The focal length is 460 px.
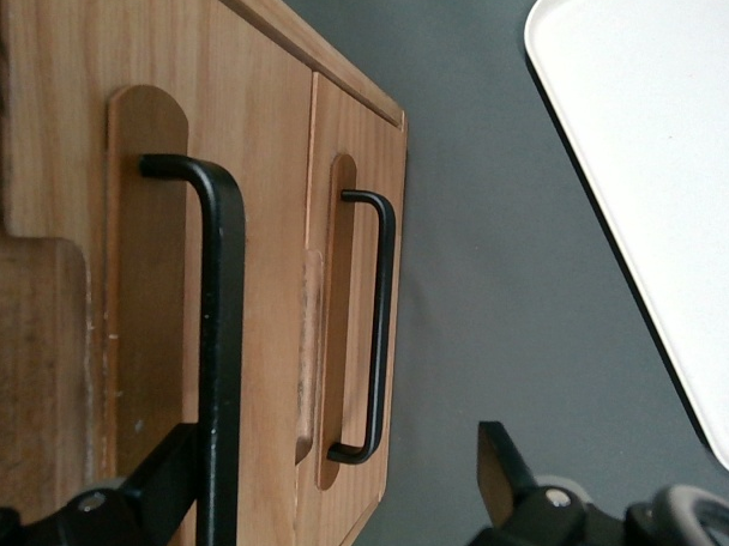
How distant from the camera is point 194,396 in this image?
0.549 ft

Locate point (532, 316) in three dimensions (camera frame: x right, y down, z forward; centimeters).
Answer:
(13.6, 3.5, 37.1)

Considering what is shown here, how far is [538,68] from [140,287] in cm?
33.4

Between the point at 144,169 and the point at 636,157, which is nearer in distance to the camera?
the point at 144,169

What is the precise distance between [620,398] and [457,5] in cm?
33.7

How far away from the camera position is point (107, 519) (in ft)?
0.300

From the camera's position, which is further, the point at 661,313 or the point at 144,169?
the point at 661,313

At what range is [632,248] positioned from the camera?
33.9 centimetres

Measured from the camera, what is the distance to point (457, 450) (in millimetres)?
402

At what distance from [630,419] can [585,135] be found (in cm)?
21.9

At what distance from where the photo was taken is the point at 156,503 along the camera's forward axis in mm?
109

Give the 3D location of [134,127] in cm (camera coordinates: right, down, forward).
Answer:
(-6.8, -4.3, 13.6)

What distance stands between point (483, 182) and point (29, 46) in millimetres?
322

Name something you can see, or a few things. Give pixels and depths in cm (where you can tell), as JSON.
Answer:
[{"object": "cream tray", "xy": [660, 164], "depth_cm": 32.8}, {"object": "black wire handle", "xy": [222, 344]}]

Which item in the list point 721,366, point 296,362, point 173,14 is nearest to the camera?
point 173,14

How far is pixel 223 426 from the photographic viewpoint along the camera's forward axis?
0.444ft

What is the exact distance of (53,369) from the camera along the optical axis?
12.2 centimetres

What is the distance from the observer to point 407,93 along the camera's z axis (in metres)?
0.394
